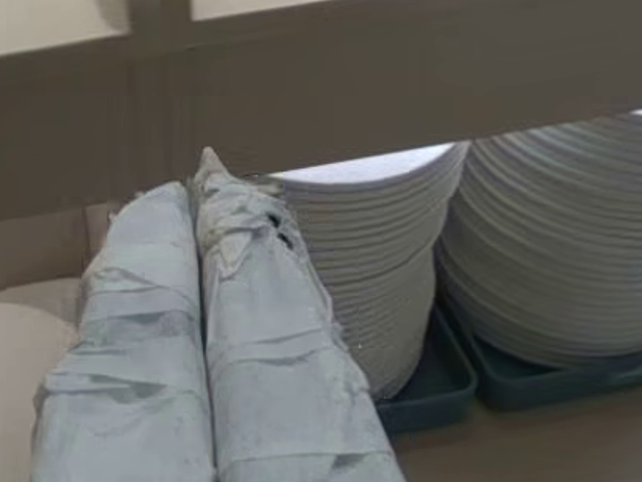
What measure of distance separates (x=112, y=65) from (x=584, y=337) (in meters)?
0.58

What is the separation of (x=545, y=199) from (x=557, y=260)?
0.182 feet

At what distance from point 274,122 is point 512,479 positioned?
48.1 cm

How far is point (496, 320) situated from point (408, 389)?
0.10 m

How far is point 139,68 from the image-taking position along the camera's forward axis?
468 mm

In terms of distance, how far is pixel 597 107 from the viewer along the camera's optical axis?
0.59 metres

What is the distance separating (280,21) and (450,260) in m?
0.51

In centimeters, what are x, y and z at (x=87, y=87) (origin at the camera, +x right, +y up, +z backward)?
(-10.9, 7.2, -46.4)

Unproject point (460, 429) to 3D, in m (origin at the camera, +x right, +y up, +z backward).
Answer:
(0.114, -0.163, -0.912)

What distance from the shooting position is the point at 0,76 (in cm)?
43.8

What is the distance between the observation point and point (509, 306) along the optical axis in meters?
0.93

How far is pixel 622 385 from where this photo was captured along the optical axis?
3.122ft

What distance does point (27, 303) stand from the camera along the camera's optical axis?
903 mm

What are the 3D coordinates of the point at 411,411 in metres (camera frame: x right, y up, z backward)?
(0.072, -0.146, -0.891)

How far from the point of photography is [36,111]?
1.510 ft

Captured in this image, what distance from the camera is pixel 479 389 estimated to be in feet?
3.06

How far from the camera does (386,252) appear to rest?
78.1 cm
